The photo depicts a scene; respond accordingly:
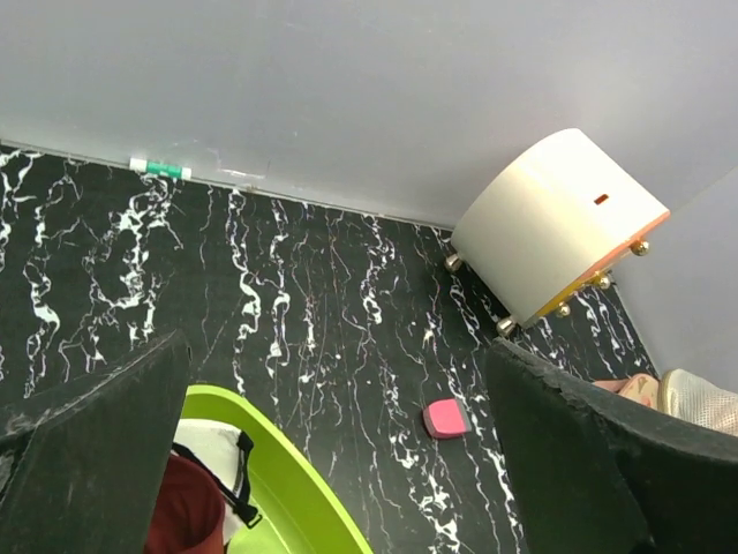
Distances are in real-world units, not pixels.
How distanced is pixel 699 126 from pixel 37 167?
0.942m

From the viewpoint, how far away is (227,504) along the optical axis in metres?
0.392

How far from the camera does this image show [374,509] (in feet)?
1.713

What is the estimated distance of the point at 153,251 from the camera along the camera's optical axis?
58.8 cm

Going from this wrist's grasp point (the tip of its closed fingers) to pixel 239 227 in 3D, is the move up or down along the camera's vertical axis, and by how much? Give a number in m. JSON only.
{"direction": "up", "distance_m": 0.086}

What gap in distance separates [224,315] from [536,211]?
404 mm

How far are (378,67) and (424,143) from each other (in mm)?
146

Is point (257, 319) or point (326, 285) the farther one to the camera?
point (326, 285)

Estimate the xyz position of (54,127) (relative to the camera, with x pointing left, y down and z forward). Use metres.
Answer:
(0.397, -0.189, 0.606)

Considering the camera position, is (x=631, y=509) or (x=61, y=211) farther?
(x=61, y=211)

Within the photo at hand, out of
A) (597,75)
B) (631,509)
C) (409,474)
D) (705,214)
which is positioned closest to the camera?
(631,509)

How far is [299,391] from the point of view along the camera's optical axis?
0.563 m

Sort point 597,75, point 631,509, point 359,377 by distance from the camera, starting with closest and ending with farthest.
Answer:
point 631,509 < point 359,377 < point 597,75

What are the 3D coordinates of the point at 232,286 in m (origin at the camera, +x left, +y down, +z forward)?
(0.169, 0.012, 0.607)

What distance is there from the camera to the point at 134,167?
0.647 meters

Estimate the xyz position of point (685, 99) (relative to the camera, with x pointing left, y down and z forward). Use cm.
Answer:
(-46.1, -25.8, 74.8)

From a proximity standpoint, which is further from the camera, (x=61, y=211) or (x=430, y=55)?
(x=430, y=55)

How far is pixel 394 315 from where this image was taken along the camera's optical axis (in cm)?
69.4

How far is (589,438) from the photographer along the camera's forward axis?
0.087 metres

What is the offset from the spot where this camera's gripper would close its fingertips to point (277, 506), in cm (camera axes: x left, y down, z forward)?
(7.2, 18.5, 29.1)

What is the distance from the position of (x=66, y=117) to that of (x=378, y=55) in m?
0.396

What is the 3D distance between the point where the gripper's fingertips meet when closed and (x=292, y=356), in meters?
0.451

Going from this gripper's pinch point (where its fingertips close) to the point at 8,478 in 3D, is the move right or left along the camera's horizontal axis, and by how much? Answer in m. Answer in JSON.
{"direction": "left", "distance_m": 0.041}

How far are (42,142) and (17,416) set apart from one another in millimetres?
662

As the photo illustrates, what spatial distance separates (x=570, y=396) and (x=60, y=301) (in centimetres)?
54.4

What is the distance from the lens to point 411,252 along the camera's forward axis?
0.785 m

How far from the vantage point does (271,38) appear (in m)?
0.573
